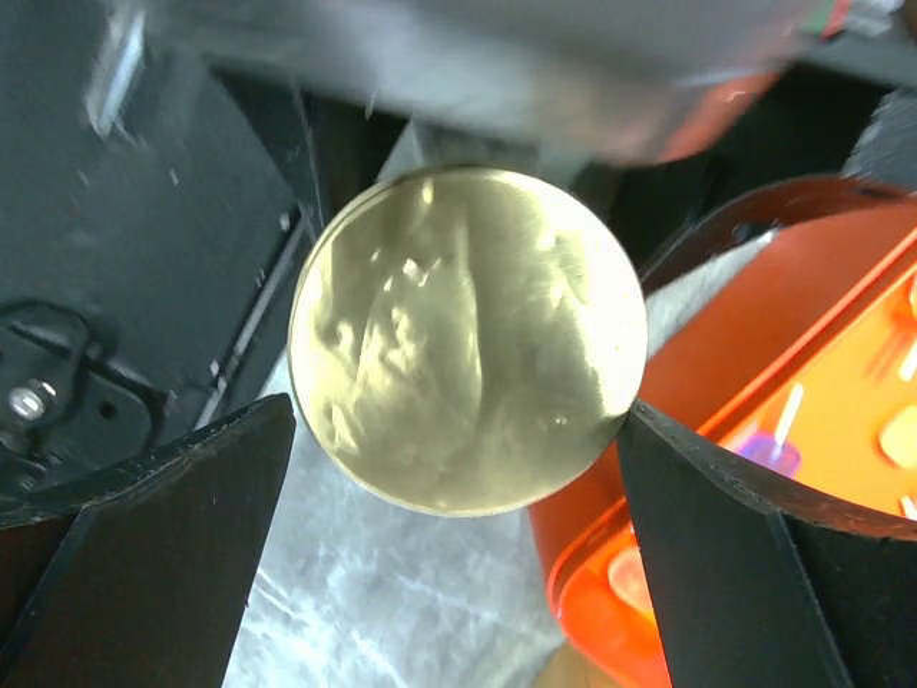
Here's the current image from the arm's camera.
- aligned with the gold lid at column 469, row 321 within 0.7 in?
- no
